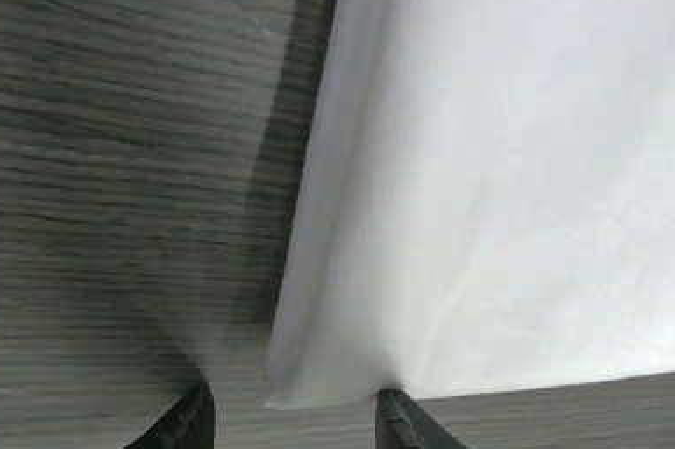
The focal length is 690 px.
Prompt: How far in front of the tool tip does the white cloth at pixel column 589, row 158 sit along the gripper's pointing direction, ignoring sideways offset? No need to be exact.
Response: 0.03 m.

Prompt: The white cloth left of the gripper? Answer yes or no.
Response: No.

